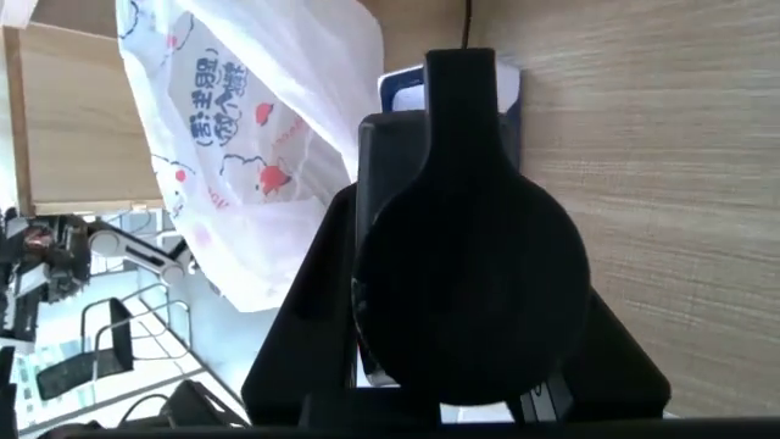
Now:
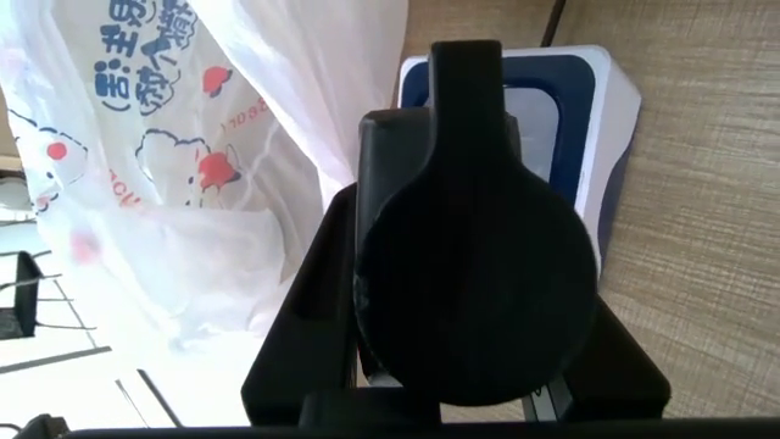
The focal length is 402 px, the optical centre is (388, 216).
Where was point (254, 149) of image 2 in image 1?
[297, 157]
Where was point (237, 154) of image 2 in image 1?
[285, 162]
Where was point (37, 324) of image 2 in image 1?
[134, 359]
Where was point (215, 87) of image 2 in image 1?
[263, 118]
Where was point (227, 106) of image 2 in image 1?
[274, 130]
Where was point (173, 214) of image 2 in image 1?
[250, 210]
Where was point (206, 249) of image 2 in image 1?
[277, 231]
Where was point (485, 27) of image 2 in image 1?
[427, 43]
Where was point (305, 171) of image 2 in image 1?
[337, 165]
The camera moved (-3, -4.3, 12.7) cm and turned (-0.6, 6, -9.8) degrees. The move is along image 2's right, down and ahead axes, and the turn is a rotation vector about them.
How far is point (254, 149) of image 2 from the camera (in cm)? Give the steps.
Same point in image 1: (297, 157)
Lens distortion: small
With the camera's turn undone = (297, 157) rotated by (0.6, -6, 9.8) degrees = (264, 132)
Parallax in y = 132 − 149 = -17 px
Pixels from centre = 132 − 216 = -84 px
Depth = (focal length × move down − pixels from centre × move ahead) ÷ parallax = (402 × (-4.3) − (-84) × 12.7) ÷ (-17) = (-1728.6 − (-1066.8)) ÷ (-17) = -661.8 ÷ (-17) = 38.9 cm
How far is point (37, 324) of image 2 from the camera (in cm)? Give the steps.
Same point in image 1: (134, 359)
Lens distortion: small
With the camera's turn undone = (134, 359) rotated by (0.6, -6, 9.8) degrees = (49, 313)
Parallax in x = 49 − 37 = 12 px
Pixels from centre = 49 − 388 = -339 px
Depth = (focal length × move right − pixels from centre × move ahead) ÷ parallax = (402 × (-3) − (-339) × 12.7) ÷ 12 = (-1206 − (-4305.3)) ÷ 12 = 3099.3 ÷ 12 = 258.3 cm
